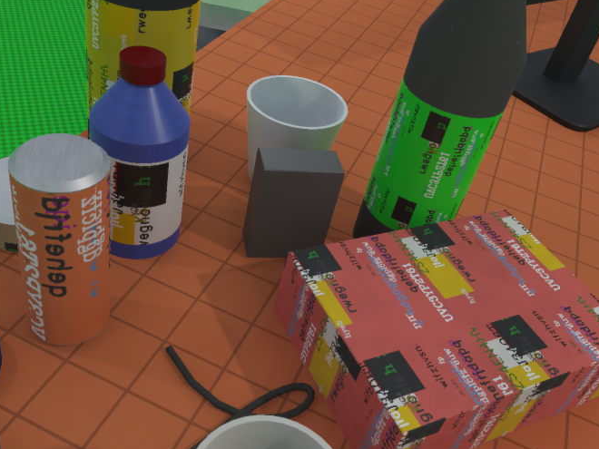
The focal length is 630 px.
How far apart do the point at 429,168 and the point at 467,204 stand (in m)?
0.176

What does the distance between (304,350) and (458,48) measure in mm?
223

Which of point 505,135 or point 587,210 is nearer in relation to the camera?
point 587,210

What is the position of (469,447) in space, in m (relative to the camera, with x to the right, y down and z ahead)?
(0.108, 0.142, 0.406)

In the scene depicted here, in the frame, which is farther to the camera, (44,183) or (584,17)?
(584,17)

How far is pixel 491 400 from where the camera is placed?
1.205ft

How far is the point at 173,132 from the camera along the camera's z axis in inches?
16.71

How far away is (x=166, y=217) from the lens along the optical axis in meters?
0.467

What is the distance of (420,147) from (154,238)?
0.677 ft

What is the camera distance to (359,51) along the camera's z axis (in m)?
0.847

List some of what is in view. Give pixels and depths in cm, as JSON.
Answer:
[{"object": "box", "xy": [446, 337], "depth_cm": 39.7}, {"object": "cup", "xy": [293, 110], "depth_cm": 59.1}]

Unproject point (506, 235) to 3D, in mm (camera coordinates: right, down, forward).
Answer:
(159, 8, 491)

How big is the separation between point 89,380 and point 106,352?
23 millimetres

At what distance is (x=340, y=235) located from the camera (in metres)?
0.548

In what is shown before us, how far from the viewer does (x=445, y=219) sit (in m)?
0.498

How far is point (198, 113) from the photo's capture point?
652 mm

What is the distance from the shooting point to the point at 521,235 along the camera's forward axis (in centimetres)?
49.5

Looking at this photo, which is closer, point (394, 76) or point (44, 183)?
point (44, 183)
